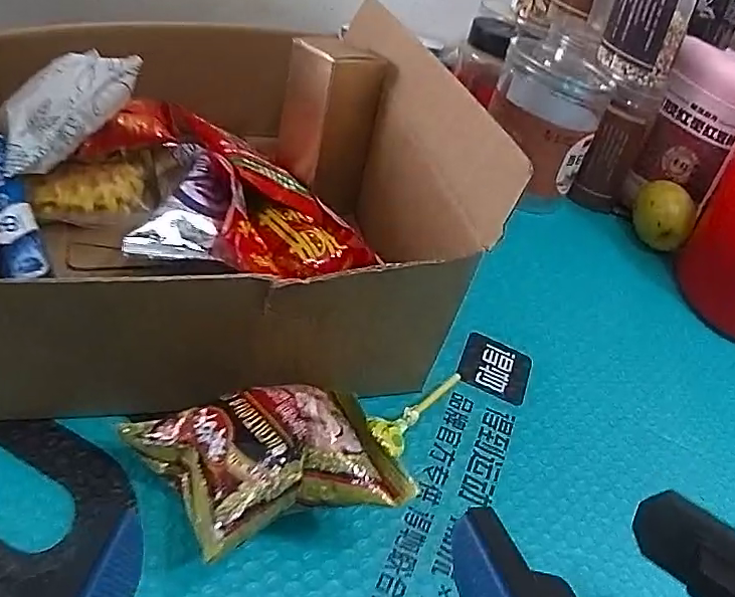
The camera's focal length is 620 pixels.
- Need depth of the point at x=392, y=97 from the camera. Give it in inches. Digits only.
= 13
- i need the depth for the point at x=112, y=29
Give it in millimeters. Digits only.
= 342
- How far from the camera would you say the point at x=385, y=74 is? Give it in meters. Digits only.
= 0.33
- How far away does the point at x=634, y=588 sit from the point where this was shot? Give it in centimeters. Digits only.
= 24
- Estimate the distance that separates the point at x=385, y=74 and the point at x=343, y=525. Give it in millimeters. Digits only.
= 238
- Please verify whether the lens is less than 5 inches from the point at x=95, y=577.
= yes
